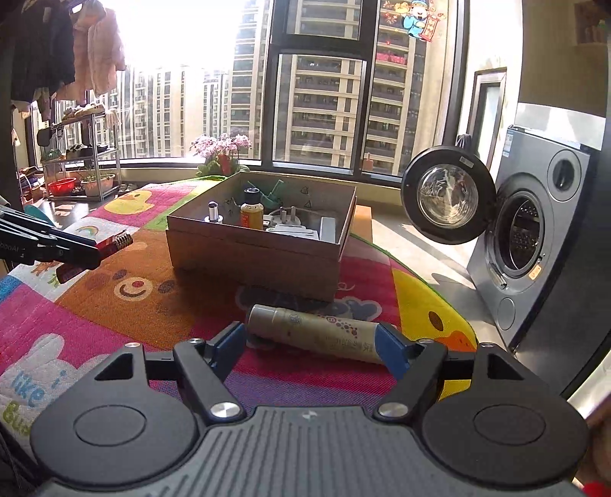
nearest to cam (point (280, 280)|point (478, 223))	Point (280, 280).
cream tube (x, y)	(317, 333)
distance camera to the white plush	Not visible.
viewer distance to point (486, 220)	47.3 inches.
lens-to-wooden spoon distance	Not visible.
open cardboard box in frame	Yes.
